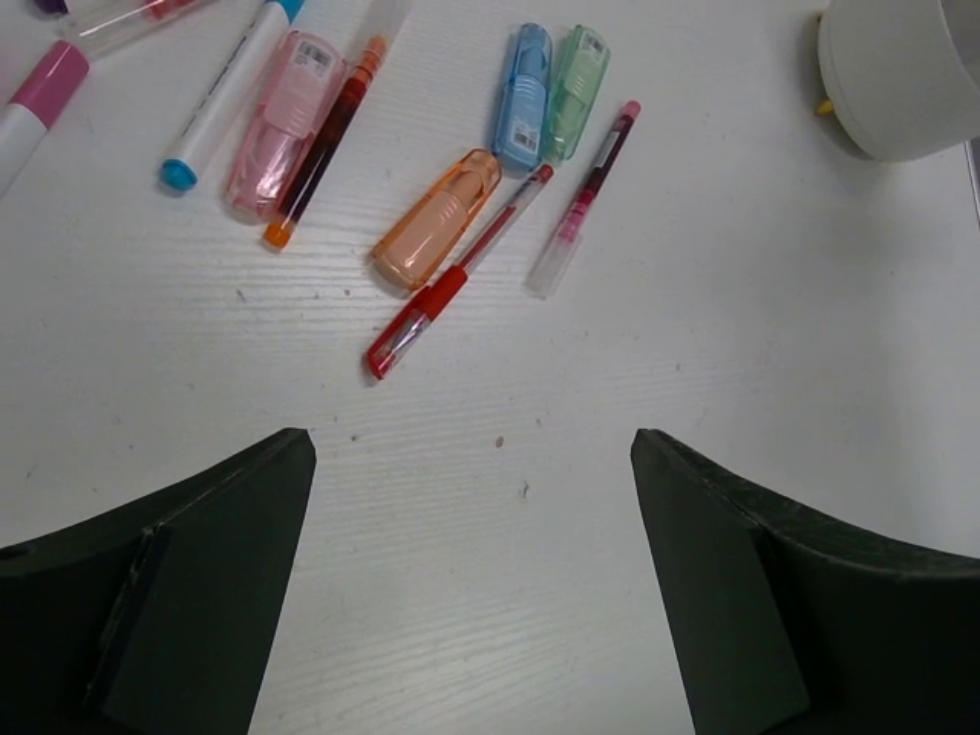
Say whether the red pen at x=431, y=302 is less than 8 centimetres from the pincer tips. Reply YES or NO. NO
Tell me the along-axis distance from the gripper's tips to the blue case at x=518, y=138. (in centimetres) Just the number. 19.8
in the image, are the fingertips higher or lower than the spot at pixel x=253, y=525 higher
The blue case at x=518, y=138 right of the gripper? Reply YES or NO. YES
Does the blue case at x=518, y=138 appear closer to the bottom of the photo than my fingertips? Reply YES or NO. NO
